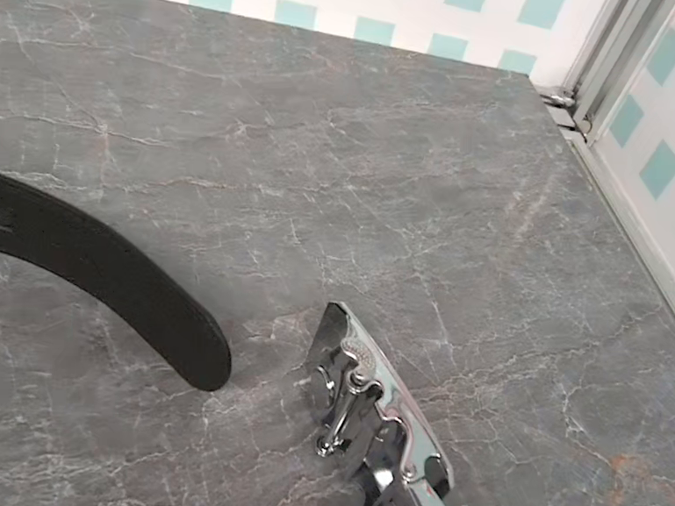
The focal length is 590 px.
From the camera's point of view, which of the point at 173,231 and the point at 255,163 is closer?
the point at 173,231

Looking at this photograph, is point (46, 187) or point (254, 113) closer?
point (46, 187)

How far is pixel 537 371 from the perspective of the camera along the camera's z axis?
0.842 feet

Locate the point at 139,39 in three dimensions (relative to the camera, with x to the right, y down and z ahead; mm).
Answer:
(-120, -118, 376)

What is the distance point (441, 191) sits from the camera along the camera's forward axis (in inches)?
13.34

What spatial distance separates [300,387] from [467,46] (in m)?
0.340

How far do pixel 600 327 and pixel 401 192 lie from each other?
121 mm

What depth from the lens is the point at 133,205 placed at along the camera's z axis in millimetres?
265

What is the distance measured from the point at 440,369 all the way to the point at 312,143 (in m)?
0.152

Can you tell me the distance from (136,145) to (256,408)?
15.2 centimetres

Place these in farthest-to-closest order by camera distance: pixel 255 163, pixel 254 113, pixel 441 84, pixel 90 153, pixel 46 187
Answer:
pixel 441 84 → pixel 254 113 → pixel 255 163 → pixel 90 153 → pixel 46 187

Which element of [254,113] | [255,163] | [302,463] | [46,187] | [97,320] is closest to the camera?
[302,463]

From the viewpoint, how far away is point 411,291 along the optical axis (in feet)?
0.888

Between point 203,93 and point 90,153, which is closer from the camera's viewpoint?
point 90,153

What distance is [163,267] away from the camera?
9.56 inches

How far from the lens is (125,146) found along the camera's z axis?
0.294 meters

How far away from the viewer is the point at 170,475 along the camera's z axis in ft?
0.592

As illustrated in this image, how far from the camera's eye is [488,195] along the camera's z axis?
35.1 centimetres

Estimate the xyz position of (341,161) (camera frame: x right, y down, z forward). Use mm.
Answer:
(2, -45, 333)

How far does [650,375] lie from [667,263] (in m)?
0.141

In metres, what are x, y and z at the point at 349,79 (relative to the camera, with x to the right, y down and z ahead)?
(0.008, -0.105, 0.412)

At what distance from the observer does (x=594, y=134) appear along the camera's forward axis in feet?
1.554

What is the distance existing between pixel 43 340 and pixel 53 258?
0.031 metres
